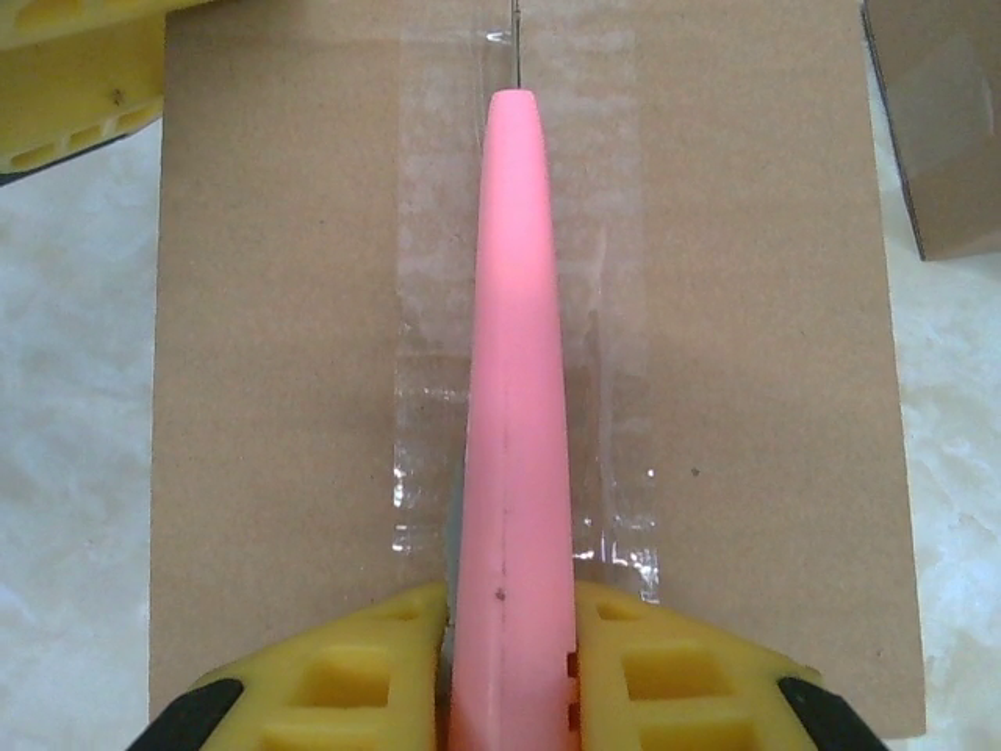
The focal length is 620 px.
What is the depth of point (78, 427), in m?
0.265
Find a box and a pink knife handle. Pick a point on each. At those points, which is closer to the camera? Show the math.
Box: at (936, 47), depth ~ 25.8 cm
Pink knife handle: at (516, 637), depth ~ 6.0 cm
Compare the depths: 6.0 < 25.8
Closer to the camera: pink knife handle
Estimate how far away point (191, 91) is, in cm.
11.2
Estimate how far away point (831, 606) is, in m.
0.100
